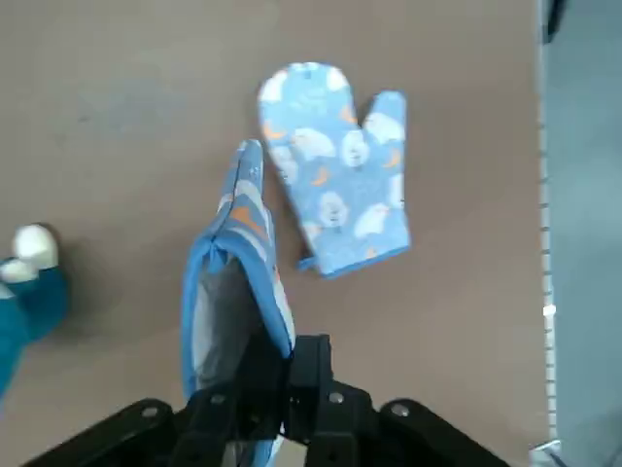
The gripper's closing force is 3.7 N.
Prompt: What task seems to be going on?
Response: Picking up an oven mitt

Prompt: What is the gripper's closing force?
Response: The gripper's closing force is 3.7 N.

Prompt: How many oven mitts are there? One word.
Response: Two

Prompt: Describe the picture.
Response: A black gripper is at an upright blue patterned oven mitt on a brown surface, with a matching mitt lying flat nearby and a teal and white object at the left edge.

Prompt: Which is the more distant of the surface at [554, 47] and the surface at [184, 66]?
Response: the surface at [554, 47]

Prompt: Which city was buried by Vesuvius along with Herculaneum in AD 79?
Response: Pompeii was buried along with Herculaneum.

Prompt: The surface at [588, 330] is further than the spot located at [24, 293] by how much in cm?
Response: about 138.5 cm

